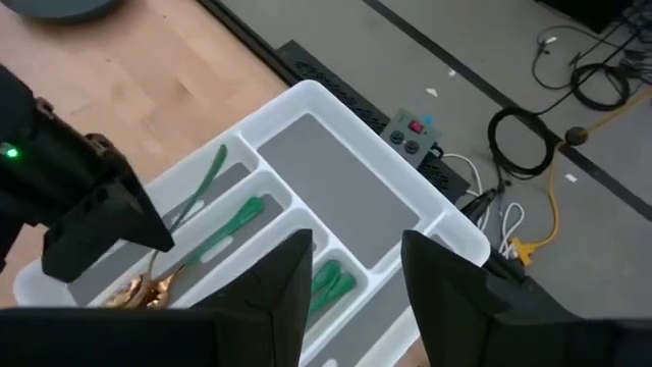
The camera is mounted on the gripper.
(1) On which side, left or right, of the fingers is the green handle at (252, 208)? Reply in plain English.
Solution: left
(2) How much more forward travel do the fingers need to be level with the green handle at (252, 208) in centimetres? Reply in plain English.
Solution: Still 26.2cm.
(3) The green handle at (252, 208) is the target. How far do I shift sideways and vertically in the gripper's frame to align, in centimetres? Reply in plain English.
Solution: Move 10.1cm to the left and 10.8cm down.
